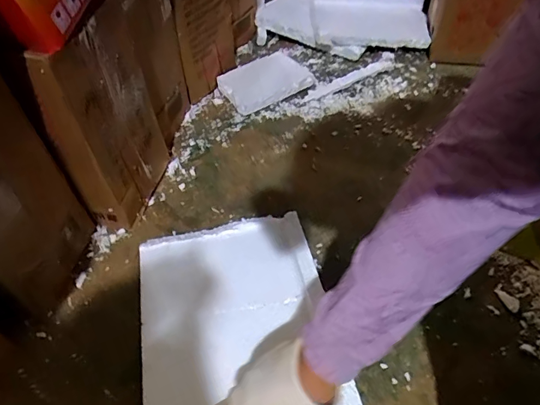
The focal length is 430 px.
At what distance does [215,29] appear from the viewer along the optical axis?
842 mm

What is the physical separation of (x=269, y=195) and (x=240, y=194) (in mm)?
48

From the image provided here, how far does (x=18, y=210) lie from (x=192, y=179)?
11.55 inches

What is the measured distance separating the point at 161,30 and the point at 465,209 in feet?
1.974

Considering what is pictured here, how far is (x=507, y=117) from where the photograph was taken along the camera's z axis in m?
0.248

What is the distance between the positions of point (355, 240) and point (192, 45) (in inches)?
18.58

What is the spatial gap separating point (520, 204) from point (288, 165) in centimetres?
50.4

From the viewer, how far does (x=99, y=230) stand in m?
0.660

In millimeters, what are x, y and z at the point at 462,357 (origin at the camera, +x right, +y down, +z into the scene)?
(236, 190, 528)

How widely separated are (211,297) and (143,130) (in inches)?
11.08

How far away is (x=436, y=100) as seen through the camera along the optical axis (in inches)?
34.52

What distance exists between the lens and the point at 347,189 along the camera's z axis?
0.715 m

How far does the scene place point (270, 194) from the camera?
2.334ft

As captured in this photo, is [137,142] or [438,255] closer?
[438,255]

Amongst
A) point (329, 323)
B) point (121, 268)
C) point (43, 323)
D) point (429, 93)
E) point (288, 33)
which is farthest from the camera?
point (288, 33)

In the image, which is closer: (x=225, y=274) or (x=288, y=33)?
(x=225, y=274)

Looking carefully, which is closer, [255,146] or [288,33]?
[255,146]

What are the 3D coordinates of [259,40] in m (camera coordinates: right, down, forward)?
(-0.024, -0.389, 1.039)

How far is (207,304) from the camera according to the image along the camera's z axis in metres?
0.543

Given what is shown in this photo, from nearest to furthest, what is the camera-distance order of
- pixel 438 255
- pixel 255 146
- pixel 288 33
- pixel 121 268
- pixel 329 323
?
pixel 438 255 → pixel 329 323 → pixel 121 268 → pixel 255 146 → pixel 288 33

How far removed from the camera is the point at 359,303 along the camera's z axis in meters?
0.317

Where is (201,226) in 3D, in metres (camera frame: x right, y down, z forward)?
(-0.106, 0.038, 0.669)

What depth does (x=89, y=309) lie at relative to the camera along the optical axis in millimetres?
575
